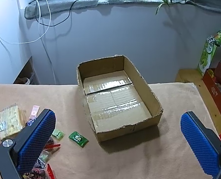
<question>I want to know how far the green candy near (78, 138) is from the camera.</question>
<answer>35.7 cm</answer>
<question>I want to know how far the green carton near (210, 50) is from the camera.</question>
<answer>72.7 cm</answer>
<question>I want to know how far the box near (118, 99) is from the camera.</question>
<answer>44.0 cm</answer>
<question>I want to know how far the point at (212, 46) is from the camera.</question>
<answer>69.8 cm</answer>
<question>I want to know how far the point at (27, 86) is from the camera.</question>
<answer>48.9 cm</answer>
